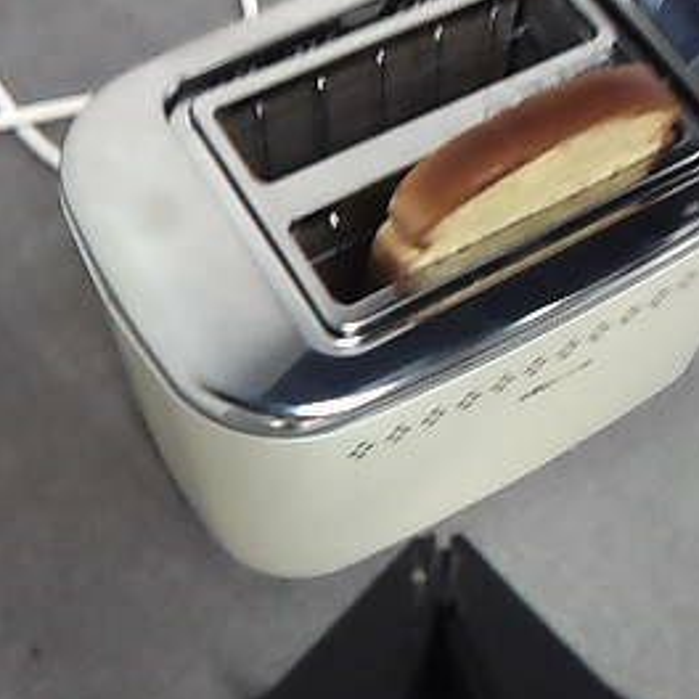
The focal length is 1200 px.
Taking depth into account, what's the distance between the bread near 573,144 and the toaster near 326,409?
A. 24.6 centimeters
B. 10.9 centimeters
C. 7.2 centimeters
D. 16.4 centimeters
B
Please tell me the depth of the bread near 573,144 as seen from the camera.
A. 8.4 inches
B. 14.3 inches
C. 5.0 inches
B
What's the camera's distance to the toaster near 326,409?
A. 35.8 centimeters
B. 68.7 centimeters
A
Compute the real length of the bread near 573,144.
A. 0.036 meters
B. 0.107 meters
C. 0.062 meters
B
